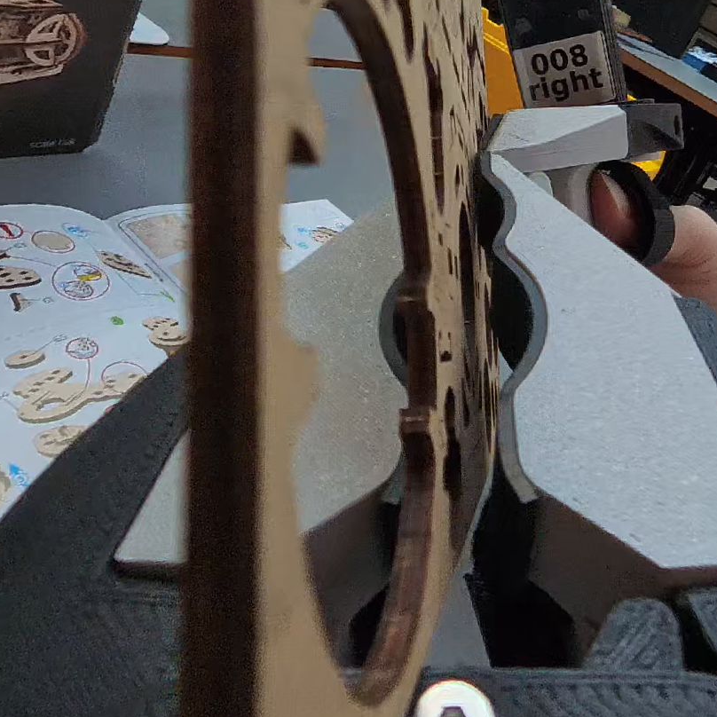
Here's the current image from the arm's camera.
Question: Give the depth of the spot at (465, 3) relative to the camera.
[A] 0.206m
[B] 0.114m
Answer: B

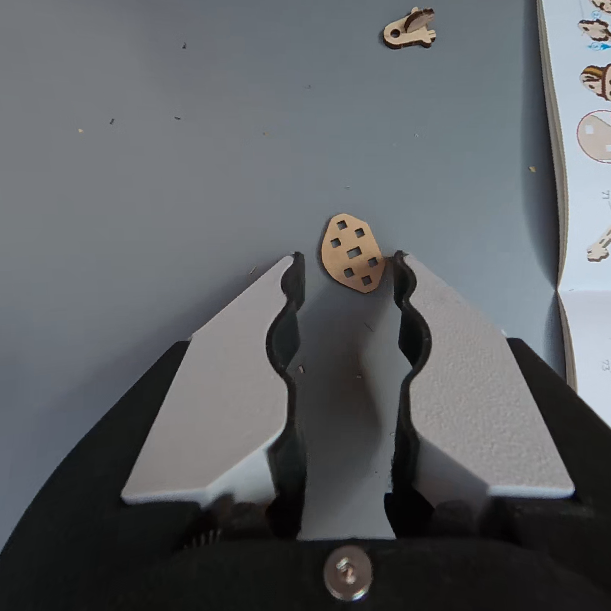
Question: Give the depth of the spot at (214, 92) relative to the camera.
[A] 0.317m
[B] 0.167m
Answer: B

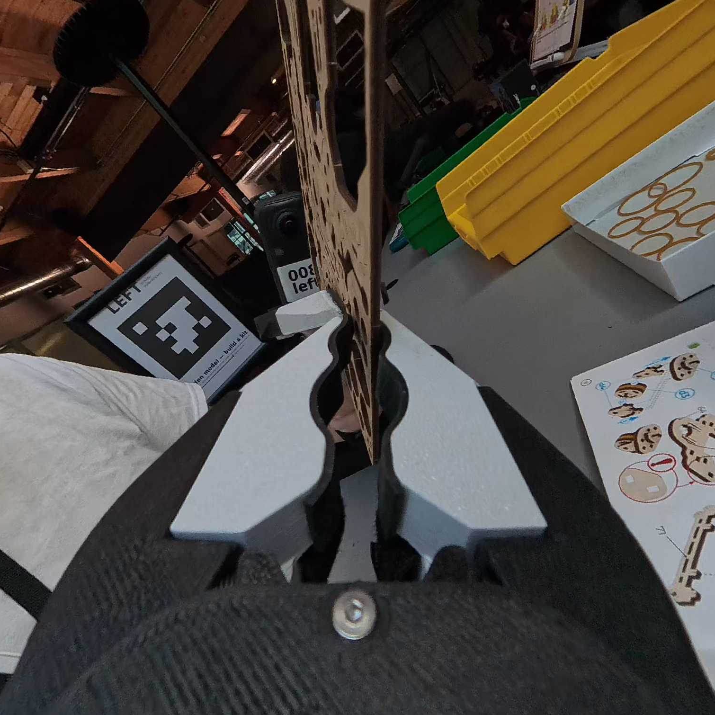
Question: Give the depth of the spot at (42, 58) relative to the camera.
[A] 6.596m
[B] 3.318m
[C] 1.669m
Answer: B

